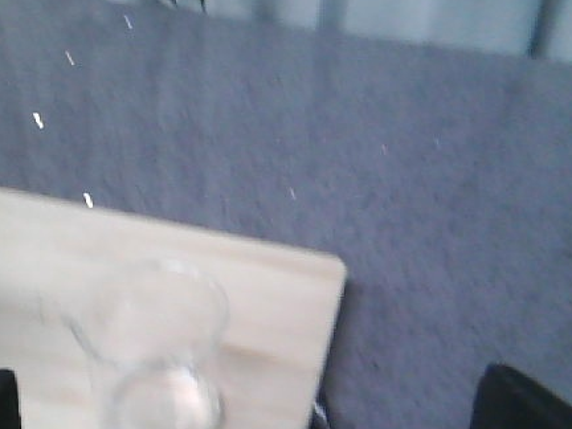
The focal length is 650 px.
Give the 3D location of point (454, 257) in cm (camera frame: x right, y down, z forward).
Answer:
(9.0, 2.3, 35.2)

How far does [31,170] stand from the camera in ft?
1.26

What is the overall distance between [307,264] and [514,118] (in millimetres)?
243

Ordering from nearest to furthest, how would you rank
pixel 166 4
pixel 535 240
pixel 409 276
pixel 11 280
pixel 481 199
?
pixel 11 280
pixel 409 276
pixel 535 240
pixel 481 199
pixel 166 4

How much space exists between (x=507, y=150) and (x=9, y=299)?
1.061ft

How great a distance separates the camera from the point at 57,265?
300 millimetres

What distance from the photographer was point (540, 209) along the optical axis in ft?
1.29

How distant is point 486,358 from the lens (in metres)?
0.30

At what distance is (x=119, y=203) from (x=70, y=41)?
0.748ft

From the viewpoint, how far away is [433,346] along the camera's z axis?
0.30m

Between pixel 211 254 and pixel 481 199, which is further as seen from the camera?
pixel 481 199

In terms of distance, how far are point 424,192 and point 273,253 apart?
0.410 ft

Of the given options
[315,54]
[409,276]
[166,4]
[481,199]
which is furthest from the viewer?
[166,4]

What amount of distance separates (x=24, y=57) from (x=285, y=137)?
223mm

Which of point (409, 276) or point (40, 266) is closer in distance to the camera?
point (40, 266)

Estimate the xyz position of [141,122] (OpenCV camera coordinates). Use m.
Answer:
(-0.098, -0.062, 0.437)

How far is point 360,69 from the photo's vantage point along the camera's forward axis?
1.726ft

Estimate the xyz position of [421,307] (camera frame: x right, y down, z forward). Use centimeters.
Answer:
(6.7, 4.6, 32.1)

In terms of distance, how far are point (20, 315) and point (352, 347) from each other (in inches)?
5.83

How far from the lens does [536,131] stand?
46.4cm

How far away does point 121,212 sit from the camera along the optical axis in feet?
1.18

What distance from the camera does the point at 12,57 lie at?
500 mm

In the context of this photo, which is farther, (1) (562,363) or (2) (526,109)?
(2) (526,109)
